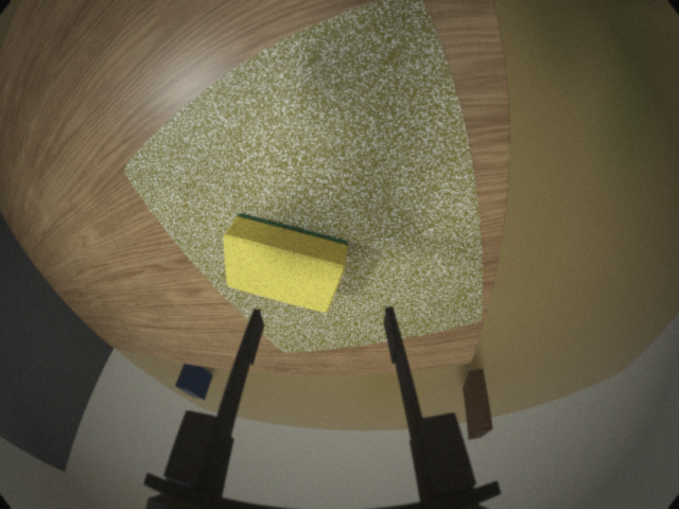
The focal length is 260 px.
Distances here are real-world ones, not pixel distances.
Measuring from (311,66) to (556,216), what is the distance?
3.962 ft

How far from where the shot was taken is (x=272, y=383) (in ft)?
7.737

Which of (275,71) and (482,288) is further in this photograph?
(482,288)

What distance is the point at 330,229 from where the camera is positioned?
24.4cm

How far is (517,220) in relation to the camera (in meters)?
0.899

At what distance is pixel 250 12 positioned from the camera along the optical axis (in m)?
0.120

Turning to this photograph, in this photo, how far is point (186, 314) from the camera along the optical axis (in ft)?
1.284

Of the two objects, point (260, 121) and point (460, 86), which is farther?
point (260, 121)

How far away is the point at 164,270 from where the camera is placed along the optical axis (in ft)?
1.045

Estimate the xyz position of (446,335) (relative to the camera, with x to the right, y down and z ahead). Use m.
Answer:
(0.160, 0.121, 0.351)

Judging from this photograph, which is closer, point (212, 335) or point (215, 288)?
point (215, 288)

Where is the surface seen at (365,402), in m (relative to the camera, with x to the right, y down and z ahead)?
(0.284, 1.616, 2.494)

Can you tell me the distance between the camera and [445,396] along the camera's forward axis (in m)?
2.280

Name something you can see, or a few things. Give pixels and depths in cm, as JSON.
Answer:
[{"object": "sponge", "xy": [283, 262], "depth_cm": 22.5}]

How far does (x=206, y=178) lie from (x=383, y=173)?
16.3cm

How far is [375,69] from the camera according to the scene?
5.80 inches

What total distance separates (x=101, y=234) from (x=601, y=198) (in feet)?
5.496

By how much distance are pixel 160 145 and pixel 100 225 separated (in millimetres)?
216
